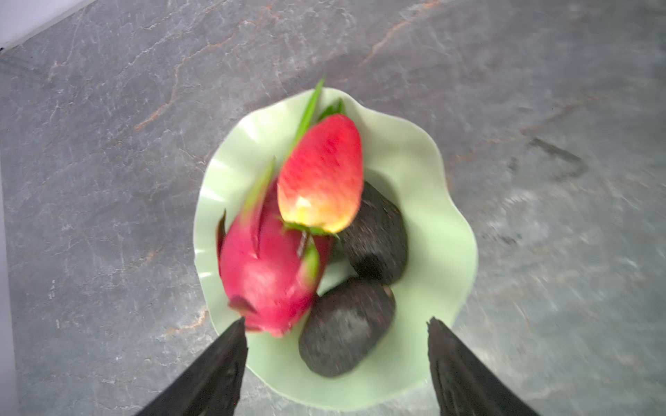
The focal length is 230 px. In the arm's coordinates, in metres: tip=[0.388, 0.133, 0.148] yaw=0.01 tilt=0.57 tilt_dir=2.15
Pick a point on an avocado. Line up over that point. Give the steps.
Avocado: at (350, 319)
Where the gripper would land: (365, 280)
Offset right in the image ≈ -0.008 m
Offset up in the image ≈ -0.022 m
Image right, in the arm's axes = (cos(yaw), sin(yaw)) = (cos(0.01), sin(0.01)) = (1.000, 0.010)
Image up, in the arm's axes = (-sin(yaw), cos(yaw)) = (-0.010, 1.000)
Move = offset right × image right + offset up × image up = -0.008 × (1.000, 0.010) + (-0.022) × (-0.010, 1.000) = (-0.008, -0.022) m
New position = tip + move = (0.388, 0.133) + (-0.008, -0.022) = (0.380, 0.111) m
Distance to move = √((-0.008)² + (-0.022)²) = 0.023 m
Lined up before the move (within 0.02 m)? 0.023 ≥ 0.02, so no
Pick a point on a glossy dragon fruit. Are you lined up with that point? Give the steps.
Glossy dragon fruit: at (271, 259)
Where the gripper would land: (365, 280)
Offset right in the image ≈ -0.061 m
Offset up in the image ≈ 0.014 m
Image right, in the arm's axes = (cos(yaw), sin(yaw)) = (cos(0.01), sin(0.01)) = (1.000, 0.010)
Image up, in the arm's axes = (-sin(yaw), cos(yaw)) = (-0.010, 1.000)
Move = offset right × image right + offset up × image up = -0.061 × (1.000, 0.010) + 0.014 × (-0.010, 1.000) = (-0.061, 0.013) m
New position = tip + move = (0.388, 0.133) + (-0.061, 0.013) = (0.327, 0.146) m
Distance to move = √((-0.061)² + 0.013²) = 0.062 m
Lined up (within 0.02 m)? 0.062 ≥ 0.02, so no
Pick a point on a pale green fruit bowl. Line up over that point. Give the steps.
Pale green fruit bowl: at (401, 153)
Where the gripper would land: (365, 280)
Offset right in the image ≈ 0.023 m
Offset up in the image ≈ 0.082 m
Image right, in the arm's axes = (cos(yaw), sin(yaw)) = (cos(0.01), sin(0.01)) = (1.000, 0.010)
Image up, in the arm's axes = (-sin(yaw), cos(yaw)) = (-0.010, 1.000)
Move = offset right × image right + offset up × image up = 0.023 × (1.000, 0.010) + 0.082 × (-0.010, 1.000) = (0.022, 0.082) m
New position = tip + move = (0.388, 0.133) + (0.022, 0.082) = (0.410, 0.215) m
Distance to move = √(0.022² + 0.082²) = 0.085 m
Lined up before the move (within 0.02 m)? 0.085 ≥ 0.02, so no
